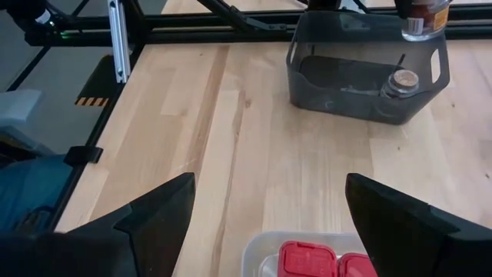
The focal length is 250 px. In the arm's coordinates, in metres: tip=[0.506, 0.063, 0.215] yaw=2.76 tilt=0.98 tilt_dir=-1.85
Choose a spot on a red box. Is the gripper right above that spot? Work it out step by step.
Red box: pixel (306, 258)
Spot straight below the gripper: (281, 246)
Offset right in the picture ≈ 0.021 m
Offset up in the picture ≈ -0.011 m
Picture right, in the arm's axes = (cos(yaw), sin(yaw)) = (cos(2.76), sin(2.76)) = (-0.928, 0.372)
Picture up, in the arm's axes = (-sin(yaw), cos(yaw)) = (-0.372, -0.928)
Move = offset right × picture right + offset up × picture up = 0.021 × (-0.928, 0.372) + (-0.011) × (-0.372, -0.928) = (-0.015, 0.018) m
Target = tip + move = (0.506, 0.063) + (-0.015, 0.018) = (0.491, 0.081) m
Length of the move = √((-0.015)² + 0.018²) = 0.023 m
Lined up (within 0.02 m)? 0.023 ≥ 0.02, so no
